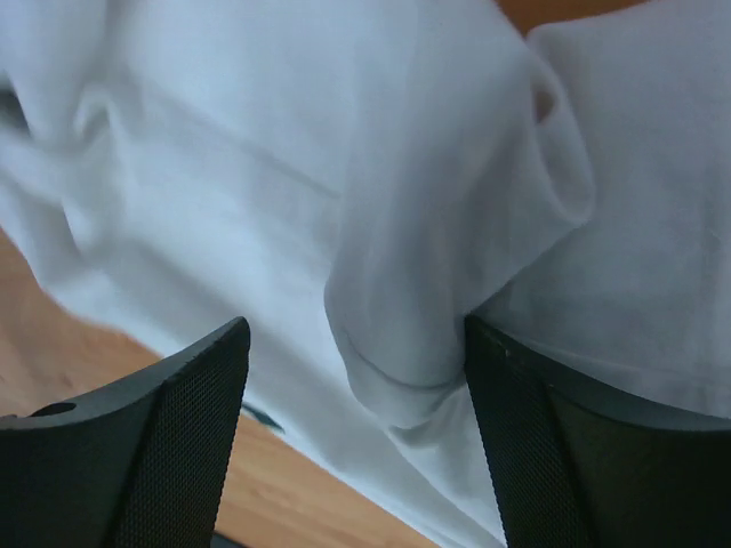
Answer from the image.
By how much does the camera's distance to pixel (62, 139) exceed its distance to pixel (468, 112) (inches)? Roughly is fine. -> ~3 inches.
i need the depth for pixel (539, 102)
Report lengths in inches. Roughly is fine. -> ~4 inches.
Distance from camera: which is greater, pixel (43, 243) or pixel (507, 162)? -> Pixel (43, 243).
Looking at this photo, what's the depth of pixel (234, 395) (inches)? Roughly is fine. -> ~5 inches.
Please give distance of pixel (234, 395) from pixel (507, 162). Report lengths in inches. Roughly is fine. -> ~4 inches.
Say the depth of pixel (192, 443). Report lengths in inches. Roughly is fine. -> ~4 inches.
